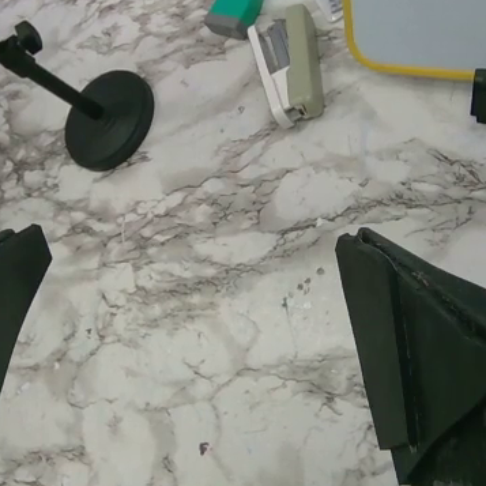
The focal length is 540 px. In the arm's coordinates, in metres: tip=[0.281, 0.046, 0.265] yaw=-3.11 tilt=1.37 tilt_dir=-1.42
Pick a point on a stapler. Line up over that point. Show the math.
Stapler: at (285, 51)
Spot straight below the gripper: (404, 351)
Error right in the picture ≈ -0.049 m
Error up in the picture ≈ 0.242 m
Picture right, in the arm's axes = (cos(yaw), sin(yaw)) = (cos(-3.11), sin(-3.11)) = (-1.000, -0.032)
Picture up, in the arm's axes = (-sin(yaw), cos(yaw)) = (0.032, -1.000)
Move = error right × picture right + error up × picture up = -0.049 × (-1.000, -0.032) + 0.242 × (0.032, -1.000) = (0.057, -0.240) m
New position = tip + move = (0.281, 0.046) + (0.057, -0.240) = (0.338, -0.194) m
Length of the move = √(0.057² + (-0.240)²) = 0.247 m
Lined up before moving (within 0.02 m)? 0.247 ≥ 0.02, so no
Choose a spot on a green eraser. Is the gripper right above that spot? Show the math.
Green eraser: at (234, 11)
Spot straight below the gripper: (404, 351)
Error right in the picture ≈ -0.096 m
Error up in the picture ≈ 0.309 m
Picture right, in the arm's axes = (cos(yaw), sin(yaw)) = (cos(-3.11), sin(-3.11)) = (-1.000, -0.032)
Picture up, in the arm's axes = (-sin(yaw), cos(yaw)) = (0.032, -1.000)
Move = error right × picture right + error up × picture up = -0.096 × (-1.000, -0.032) + 0.309 × (0.032, -1.000) = (0.106, -0.306) m
New position = tip + move = (0.281, 0.046) + (0.106, -0.306) = (0.387, -0.260) m
Length of the move = √(0.106² + (-0.306)²) = 0.324 m
Lined up (within 0.02 m)? 0.324 ≥ 0.02, so no
